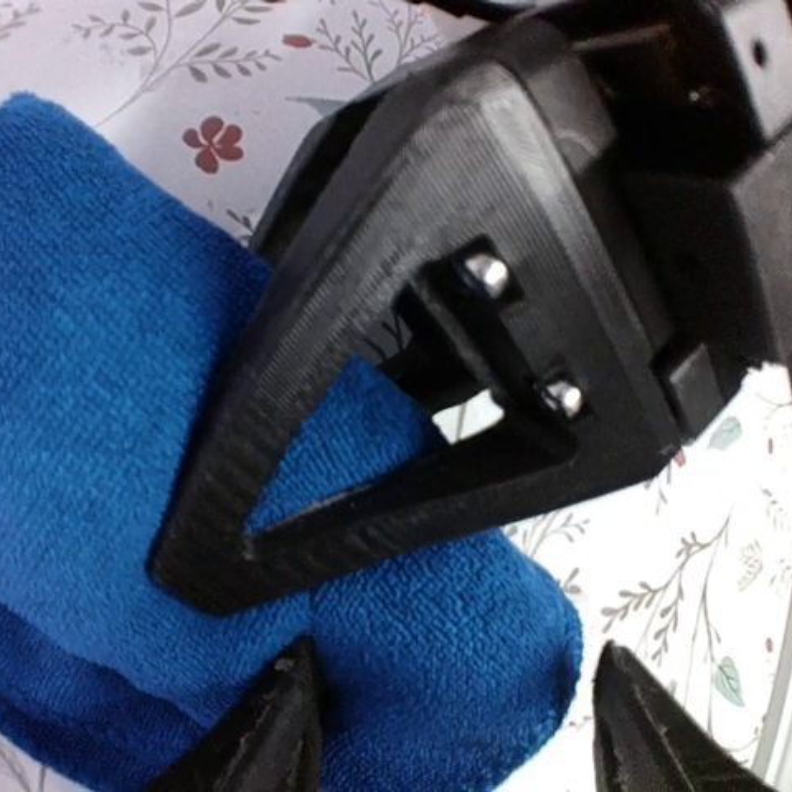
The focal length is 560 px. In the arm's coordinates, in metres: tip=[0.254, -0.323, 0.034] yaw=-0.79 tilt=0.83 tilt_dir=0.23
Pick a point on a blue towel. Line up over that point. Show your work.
Blue towel: pixel (89, 304)
Where the gripper would land: (456, 673)
Error right in the picture ≈ -0.065 m
Error up in the picture ≈ 0.054 m
Picture right, in the arm's axes = (cos(yaw), sin(yaw)) = (cos(-0.79), sin(-0.79)) = (0.704, -0.710)
Picture up, in the arm's axes = (-sin(yaw), cos(yaw)) = (0.710, 0.704)
Move = error right * picture right + error up * picture up = -0.065 * (0.704, -0.710) + 0.054 * (0.710, 0.704) = (-0.007, 0.084) m
Goal = tip + move = (0.254, -0.323) + (-0.007, 0.084) = (0.247, -0.239) m
Distance to move = sqrt((-0.007)^2 + 0.084^2) = 0.084 m
Already lined up (within 0.02 m)? 0.084 >= 0.02, so no
